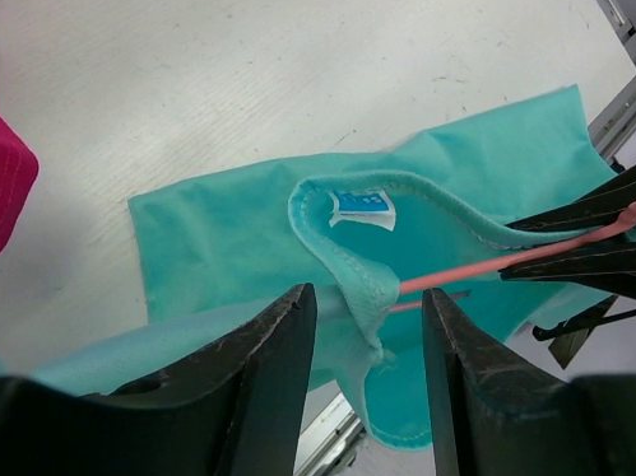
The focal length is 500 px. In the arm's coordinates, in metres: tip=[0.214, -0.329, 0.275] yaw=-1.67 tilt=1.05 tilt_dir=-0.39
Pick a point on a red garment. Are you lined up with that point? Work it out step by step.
Red garment: pixel (10, 162)
Where the gripper would land if lowered straight down: (345, 295)
Gap right in the image ≈ -0.112 m
Gap up in the image ≈ 0.054 m
Image right, in the arm's axes = (cos(yaw), sin(yaw)) = (cos(-1.67), sin(-1.67)) = (-0.099, -0.995)
Image up, in the arm's axes = (-sin(yaw), cos(yaw)) = (0.995, -0.099)
Move = gap right × image right + gap up × image up = -0.112 × (-0.099, -0.995) + 0.054 × (0.995, -0.099) = (0.065, 0.106) m
Goal = tip + move = (0.214, -0.329) + (0.065, 0.106) = (0.279, -0.223) m
Distance to move = √(0.065² + 0.106²) = 0.124 m
Lined up (within 0.02 m)? 0.124 ≥ 0.02, so no
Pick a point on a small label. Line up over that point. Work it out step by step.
Small label: pixel (371, 206)
Where the gripper would land if lowered straight down: (345, 295)
Gap right in the image ≈ 0.017 m
Gap up in the image ≈ 0.033 m
Image right, in the arm's axes = (cos(yaw), sin(yaw)) = (cos(-1.67), sin(-1.67)) = (-0.099, -0.995)
Image up, in the arm's axes = (-sin(yaw), cos(yaw)) = (0.995, -0.099)
Move = gap right × image right + gap up × image up = 0.017 × (-0.099, -0.995) + 0.033 × (0.995, -0.099) = (0.031, -0.020) m
Goal = tip + move = (0.214, -0.329) + (0.031, -0.020) = (0.245, -0.349) m
Distance to move = √(0.031² + (-0.020)²) = 0.037 m
Lined up before the move (within 0.02 m)? 0.037 ≥ 0.02, so no
